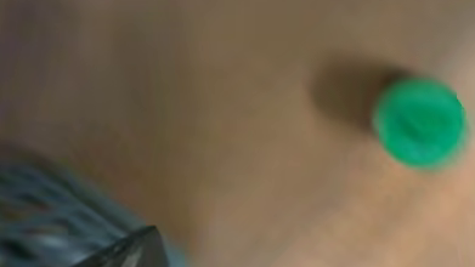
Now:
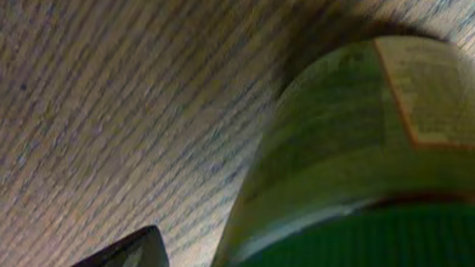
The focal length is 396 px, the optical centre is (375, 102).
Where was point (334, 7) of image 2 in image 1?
[398, 67]
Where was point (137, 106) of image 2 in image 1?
[342, 99]
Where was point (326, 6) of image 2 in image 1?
[396, 67]
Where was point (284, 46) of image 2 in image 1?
[385, 79]
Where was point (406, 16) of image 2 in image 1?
[417, 68]
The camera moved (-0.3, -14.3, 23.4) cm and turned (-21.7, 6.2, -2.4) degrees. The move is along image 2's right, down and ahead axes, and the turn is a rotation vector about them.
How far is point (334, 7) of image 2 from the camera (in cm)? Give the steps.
Match in image 1: (398, 67)
Lens distortion: small
With the camera's turn undone = (398, 67) rotated by (21.7, -6.2, 2.4) degrees = (360, -97)
Parallax in y = -97 - 7 = -104 px
Pixels from centre = -97 - 102 = -199 px
Depth = (focal length * move down - pixels from centre * move ahead) / parallax = (396 * (-14.3) - (-199) * 23.4) / (-104) = (-5662.8 - (-4656.6)) / (-104) = -1006.2 / (-104) = 9.7 cm
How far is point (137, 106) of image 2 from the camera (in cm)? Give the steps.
Match in image 1: (342, 99)
Lens distortion: small
With the camera's turn undone = (342, 99) rotated by (21.7, -6.2, 2.4) degrees = (297, -63)
Parallax in y = -63 - 106 = -169 px
Pixels from centre = -63 - 102 = -165 px
Depth = (focal length * move down - pixels from centre * move ahead) / parallax = (396 * (-14.3) - (-165) * 23.4) / (-169) = (-5662.8 - (-3861)) / (-169) = -1801.8 / (-169) = 10.7 cm
